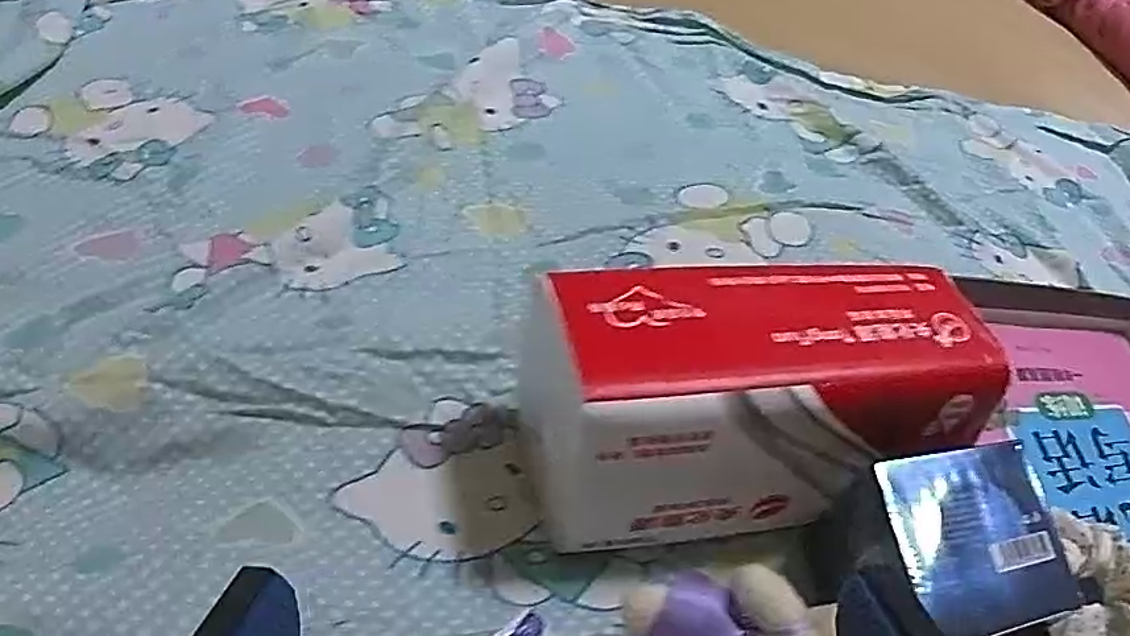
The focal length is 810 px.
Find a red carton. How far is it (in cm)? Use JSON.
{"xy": [687, 403], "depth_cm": 24.8}
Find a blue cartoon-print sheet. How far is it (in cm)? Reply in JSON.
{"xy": [65, 308], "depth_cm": 30.0}
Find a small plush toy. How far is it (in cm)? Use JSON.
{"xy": [746, 635], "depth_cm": 24.5}
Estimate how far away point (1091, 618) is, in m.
0.26
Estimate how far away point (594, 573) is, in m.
0.29
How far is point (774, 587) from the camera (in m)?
0.25
